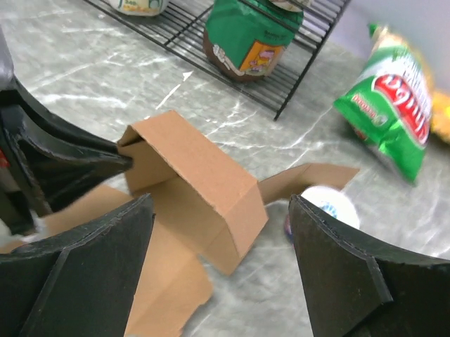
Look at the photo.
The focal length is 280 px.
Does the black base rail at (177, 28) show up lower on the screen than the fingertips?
No.

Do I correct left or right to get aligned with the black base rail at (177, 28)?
My answer: left.

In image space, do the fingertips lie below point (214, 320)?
No.

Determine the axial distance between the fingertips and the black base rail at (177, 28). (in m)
Roughly 0.40 m.

